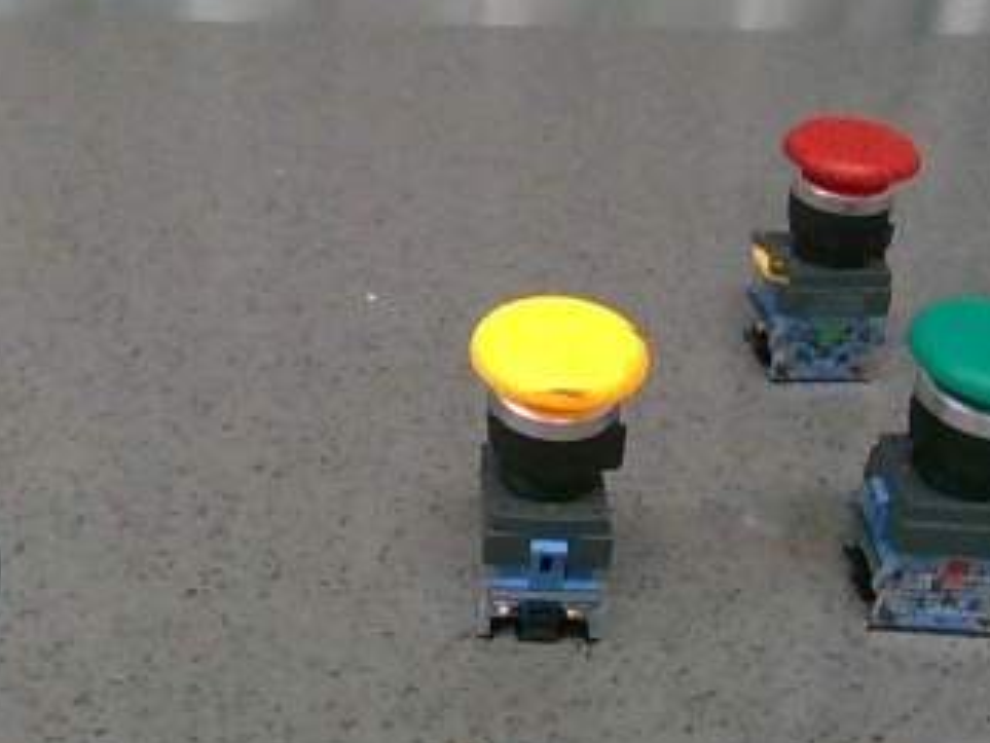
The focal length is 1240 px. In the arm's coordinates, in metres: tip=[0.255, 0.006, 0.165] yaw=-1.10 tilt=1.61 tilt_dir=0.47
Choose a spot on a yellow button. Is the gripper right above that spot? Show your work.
Yellow button: pixel (556, 470)
Spot straight below the gripper: below the picture
Gap right in the picture ≈ 0.034 m
Gap up in the picture ≈ 0.137 m
Picture right, in the arm's axes = (cos(yaw), sin(yaw)) = (cos(-1.10), sin(-1.10)) = (0.454, -0.891)
Picture up, in the arm's axes = (-sin(yaw), cos(yaw)) = (0.891, 0.454)
Move = gap right · picture right + gap up · picture up = 0.034 · (0.454, -0.891) + 0.137 · (0.891, 0.454) = (0.138, 0.032) m
Goal = tip + move = (0.255, 0.006) + (0.138, 0.032) = (0.393, 0.038) m
Distance to move = √(0.138² + 0.032²) = 0.142 m
Lined up (within 0.02 m)? 0.142 ≥ 0.02, so no
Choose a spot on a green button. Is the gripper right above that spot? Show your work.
Green button: pixel (973, 470)
Spot straight below the gripper: below the picture
Gap right in the picture ≈ 0.128 m
Gap up in the picture ≈ 0.139 m
Picture right, in the arm's axes = (cos(yaw), sin(yaw)) = (cos(-1.10), sin(-1.10)) = (0.454, -0.891)
Picture up, in the arm's axes = (-sin(yaw), cos(yaw)) = (0.891, 0.454)
Move = gap right · picture right + gap up · picture up = 0.128 · (0.454, -0.891) + 0.139 · (0.891, 0.454) = (0.182, -0.051) m
Goal = tip + move = (0.255, 0.006) + (0.182, -0.051) = (0.437, -0.045) m
Distance to move = √(0.182² + (-0.051)²) = 0.189 m
Lined up (within 0.02 m)? 0.189 ≥ 0.02, so no
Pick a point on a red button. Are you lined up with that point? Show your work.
Red button: pixel (834, 248)
Spot straight below the gripper: below the picture
Gap right in the picture ≈ 0.130 m
Gap up in the picture ≈ 0.242 m
Picture right, in the arm's axes = (cos(yaw), sin(yaw)) = (cos(-1.10), sin(-1.10)) = (0.454, -0.891)
Picture up, in the arm's axes = (-sin(yaw), cos(yaw)) = (0.891, 0.454)
Move = gap right · picture right + gap up · picture up = 0.130 · (0.454, -0.891) + 0.242 · (0.891, 0.454) = (0.275, -0.006) m
Goal = tip + move = (0.255, 0.006) + (0.275, -0.006) = (0.530, 0.000) m
Distance to move = √(0.275² + (-0.006)²) = 0.275 m
Lined up (within 0.02 m)? 0.275 ≥ 0.02, so no
